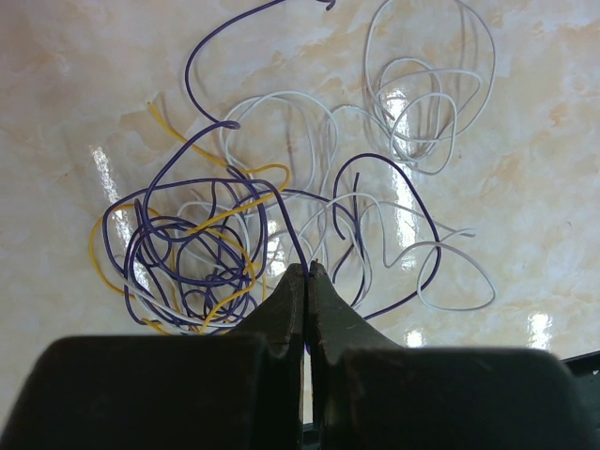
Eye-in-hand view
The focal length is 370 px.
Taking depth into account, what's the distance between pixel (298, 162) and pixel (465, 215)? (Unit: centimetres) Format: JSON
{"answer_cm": 12.6}
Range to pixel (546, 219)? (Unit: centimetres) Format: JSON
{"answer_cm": 26.8}
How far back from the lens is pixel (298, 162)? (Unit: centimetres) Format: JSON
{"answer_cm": 23.2}
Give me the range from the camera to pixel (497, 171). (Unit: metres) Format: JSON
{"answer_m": 0.252}
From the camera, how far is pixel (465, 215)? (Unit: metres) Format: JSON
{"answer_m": 0.258}
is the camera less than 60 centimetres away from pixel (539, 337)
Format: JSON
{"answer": true}
